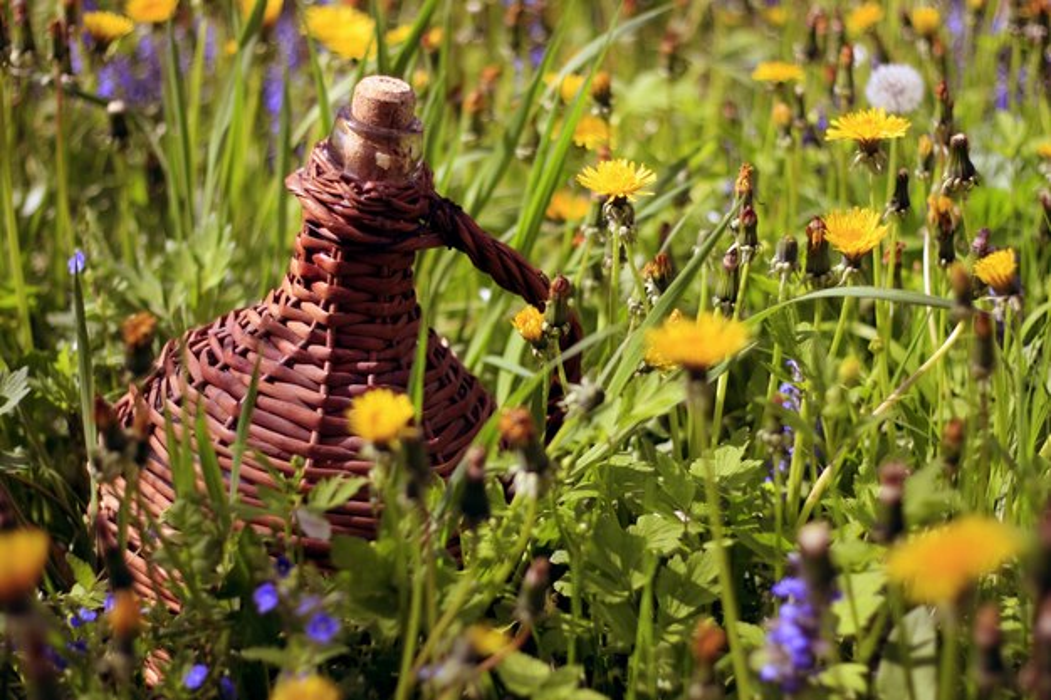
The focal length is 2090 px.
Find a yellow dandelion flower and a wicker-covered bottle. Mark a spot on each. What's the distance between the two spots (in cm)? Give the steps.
Yellow dandelion flower: at (951, 558), depth ≈ 65.5 cm
Wicker-covered bottle: at (329, 324), depth ≈ 90.8 cm
Gap across the image ≈ 23.1 cm
Depth gap = 90.8 - 65.5 = 25.3 cm
Total distance = √(gap across the image² + depth gap²) = √(23.1² + 25.3²) = 34.3 cm
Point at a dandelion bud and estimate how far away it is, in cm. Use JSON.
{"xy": [989, 650], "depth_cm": 68.6}
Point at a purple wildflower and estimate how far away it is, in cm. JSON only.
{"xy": [793, 637], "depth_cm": 75.7}
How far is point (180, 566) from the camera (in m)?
0.84
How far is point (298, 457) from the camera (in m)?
0.87
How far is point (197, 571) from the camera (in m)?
0.84
